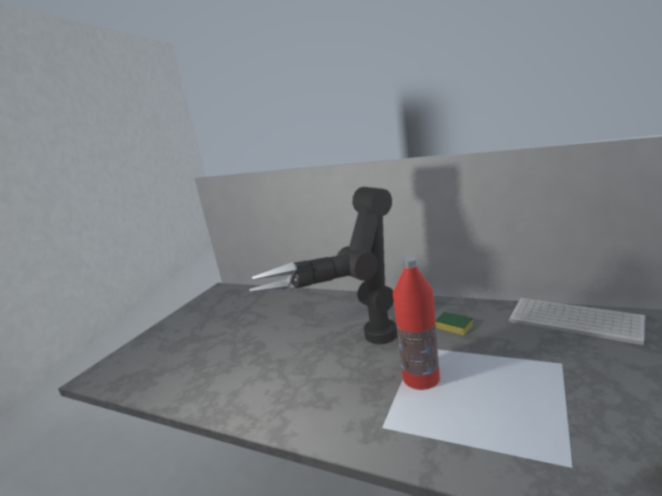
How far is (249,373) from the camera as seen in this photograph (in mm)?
1116

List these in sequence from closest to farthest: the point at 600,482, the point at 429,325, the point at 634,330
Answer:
1. the point at 600,482
2. the point at 429,325
3. the point at 634,330

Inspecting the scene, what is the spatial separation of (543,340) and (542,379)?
0.164 meters

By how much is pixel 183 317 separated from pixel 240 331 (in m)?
0.305

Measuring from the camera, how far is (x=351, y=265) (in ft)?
3.204

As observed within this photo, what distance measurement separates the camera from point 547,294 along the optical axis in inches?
49.17

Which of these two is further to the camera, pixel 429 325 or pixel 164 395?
pixel 164 395

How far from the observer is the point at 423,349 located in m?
0.911

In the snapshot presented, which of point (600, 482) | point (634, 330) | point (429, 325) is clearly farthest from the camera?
point (634, 330)

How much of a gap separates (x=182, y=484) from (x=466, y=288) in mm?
1542

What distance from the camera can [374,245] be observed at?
1.079 meters

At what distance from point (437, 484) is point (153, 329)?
1111 millimetres

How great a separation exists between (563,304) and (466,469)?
2.113ft

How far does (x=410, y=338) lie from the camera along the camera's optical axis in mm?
908

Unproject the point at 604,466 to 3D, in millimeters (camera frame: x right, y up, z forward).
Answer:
(467, -374, 700)

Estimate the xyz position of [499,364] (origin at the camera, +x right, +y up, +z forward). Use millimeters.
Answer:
(408, -281, 991)

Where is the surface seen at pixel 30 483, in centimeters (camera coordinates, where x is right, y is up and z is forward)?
(-147.1, -115.1, 200.2)

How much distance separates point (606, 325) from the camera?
1.043 m

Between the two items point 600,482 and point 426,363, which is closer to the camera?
point 600,482

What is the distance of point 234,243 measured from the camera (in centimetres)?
171.4

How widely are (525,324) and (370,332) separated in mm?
427

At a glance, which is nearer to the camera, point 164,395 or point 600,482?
point 600,482

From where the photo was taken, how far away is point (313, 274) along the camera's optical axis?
0.942 metres
